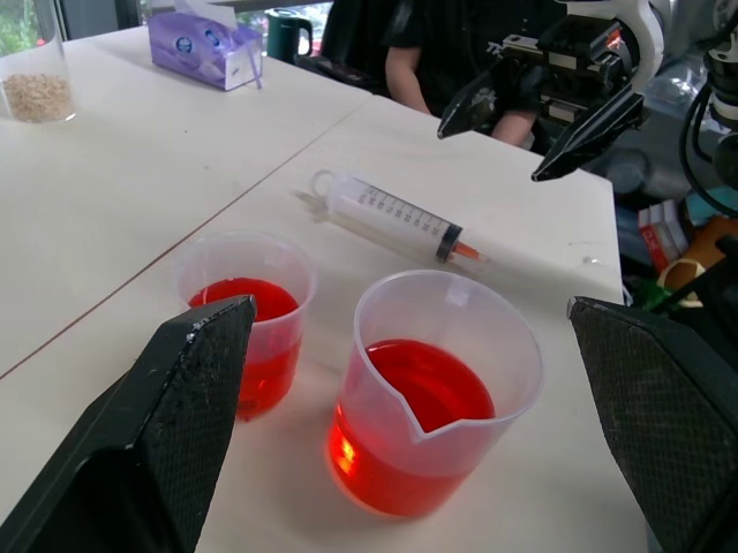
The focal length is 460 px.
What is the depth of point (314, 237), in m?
0.414
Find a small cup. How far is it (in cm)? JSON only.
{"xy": [221, 258], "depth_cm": 26.7}
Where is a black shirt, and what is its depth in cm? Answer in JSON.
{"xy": [459, 35], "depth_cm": 100.4}
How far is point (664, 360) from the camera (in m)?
0.069
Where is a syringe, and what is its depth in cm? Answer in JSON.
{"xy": [354, 201], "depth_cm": 42.9}
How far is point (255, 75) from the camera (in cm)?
62.7
